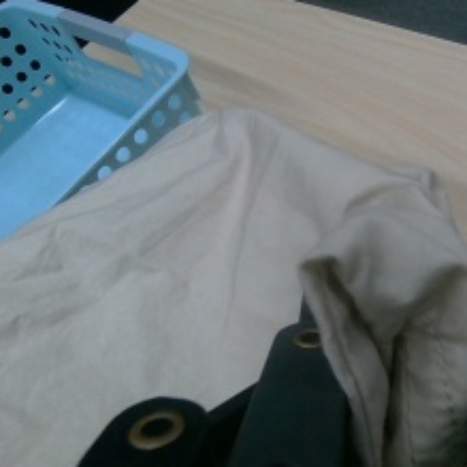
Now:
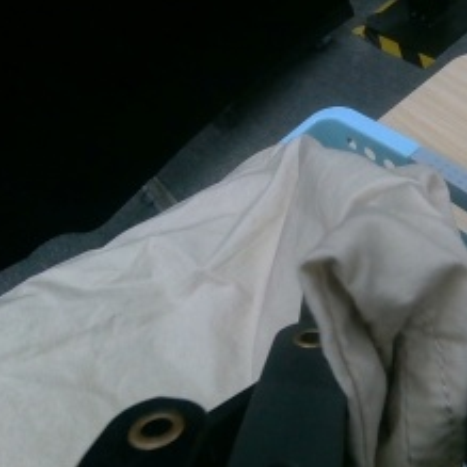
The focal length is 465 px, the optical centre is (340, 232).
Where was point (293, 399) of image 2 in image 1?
on the gripper
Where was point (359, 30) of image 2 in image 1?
hidden
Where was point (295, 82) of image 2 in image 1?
hidden
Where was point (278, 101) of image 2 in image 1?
hidden
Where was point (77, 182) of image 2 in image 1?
out of view
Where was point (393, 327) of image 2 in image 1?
moved
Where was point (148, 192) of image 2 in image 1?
hidden
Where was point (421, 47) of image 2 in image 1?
hidden
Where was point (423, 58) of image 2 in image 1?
hidden
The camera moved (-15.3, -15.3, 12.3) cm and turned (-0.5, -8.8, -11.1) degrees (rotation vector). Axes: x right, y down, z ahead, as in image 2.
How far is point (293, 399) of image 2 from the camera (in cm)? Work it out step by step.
Same point in image 1: it moves with the camera, so can't triangulate
Estimated depth ≈ 6.2 cm
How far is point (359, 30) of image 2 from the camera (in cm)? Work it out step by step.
Same point in image 1: hidden, so can't triangulate
Estimated depth ≈ 153.3 cm
